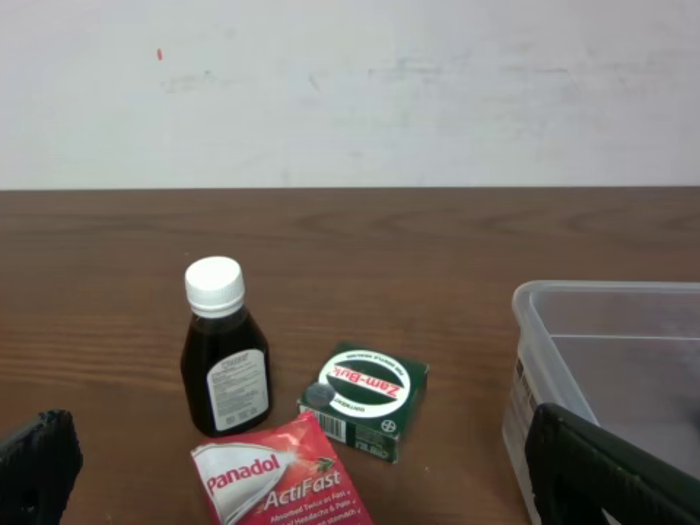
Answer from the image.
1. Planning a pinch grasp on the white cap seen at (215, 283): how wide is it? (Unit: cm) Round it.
Somewhere near 3 cm.
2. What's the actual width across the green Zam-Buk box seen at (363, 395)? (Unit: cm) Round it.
It measures about 6 cm.
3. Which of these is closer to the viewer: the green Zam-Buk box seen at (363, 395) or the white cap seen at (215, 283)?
The white cap is the nearer one.
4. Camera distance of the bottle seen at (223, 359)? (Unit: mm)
It's roughly 257 mm from the lens.
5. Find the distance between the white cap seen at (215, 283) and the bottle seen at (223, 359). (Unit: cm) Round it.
4 cm
